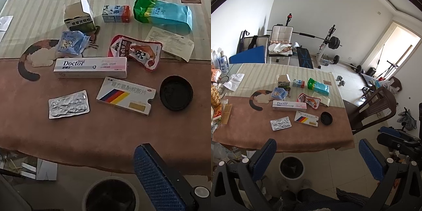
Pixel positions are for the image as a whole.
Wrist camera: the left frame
If I drew a straight line from the point at column 13, row 95 to the point at column 175, row 135, how long would it be, in centimeters?
=> Roughly 48.6 cm
If I drew a straight line from the point at column 177, row 70 to the worktop at column 185, row 146, how long would it be, in centimeters?
=> Roughly 20.2 cm
If I drew a straight line from the point at column 105, row 208 to the point at column 127, row 95, how long would it be, in centimeters?
=> Roughly 74.6 cm
If I drew a straight line from the point at column 131, row 69 to the point at column 108, row 162, how long would it be, in centimeters?
=> Roughly 25.5 cm
the depth at the worktop at column 185, row 146, in centimeters?
=> Roughly 49.4 cm
Which one's further back, the point at column 127, row 95 or the point at column 105, row 208?
=> The point at column 105, row 208
farther from camera: the point at column 13, row 95 or the point at column 175, row 135?
=> The point at column 13, row 95
depth of the point at column 177, row 70
Report lengths in centimeters.
=> Roughly 57.3 cm
